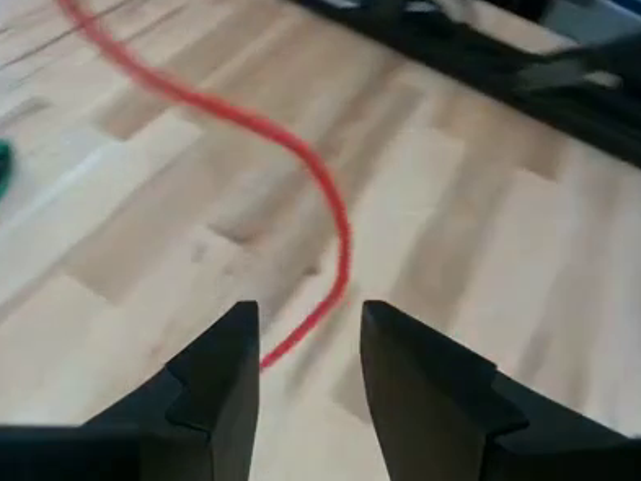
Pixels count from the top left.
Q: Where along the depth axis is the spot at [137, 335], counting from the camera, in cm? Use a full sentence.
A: The z-distance from the camera to the spot at [137, 335] is 29 centimeters.
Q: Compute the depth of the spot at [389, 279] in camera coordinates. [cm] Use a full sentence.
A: The range from the camera to the spot at [389, 279] is 36 centimeters.
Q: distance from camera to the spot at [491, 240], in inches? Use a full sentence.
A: The range from the camera to the spot at [491, 240] is 16 inches.
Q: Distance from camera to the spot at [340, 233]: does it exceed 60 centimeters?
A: No.
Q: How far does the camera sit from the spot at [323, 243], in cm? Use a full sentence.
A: The range from the camera to the spot at [323, 243] is 37 centimeters.
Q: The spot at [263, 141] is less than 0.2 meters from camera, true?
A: No.
